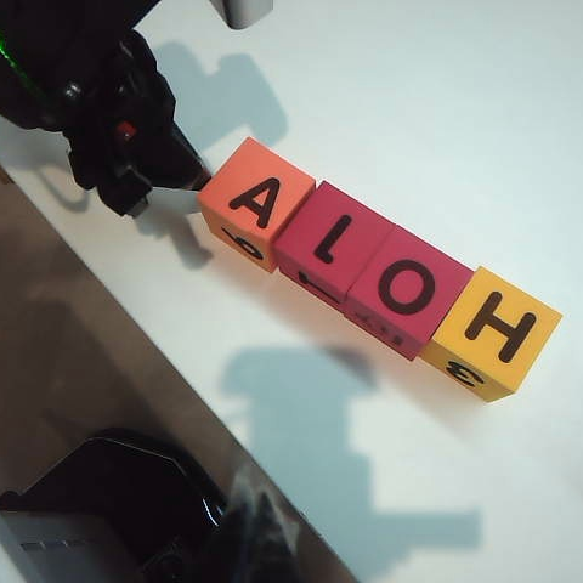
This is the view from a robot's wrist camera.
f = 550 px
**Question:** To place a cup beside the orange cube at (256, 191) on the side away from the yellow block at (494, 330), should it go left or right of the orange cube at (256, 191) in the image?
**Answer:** left

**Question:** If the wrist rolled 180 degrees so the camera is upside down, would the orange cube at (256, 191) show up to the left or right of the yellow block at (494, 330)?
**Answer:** right

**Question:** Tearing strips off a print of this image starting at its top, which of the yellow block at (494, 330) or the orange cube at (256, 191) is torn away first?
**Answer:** the orange cube

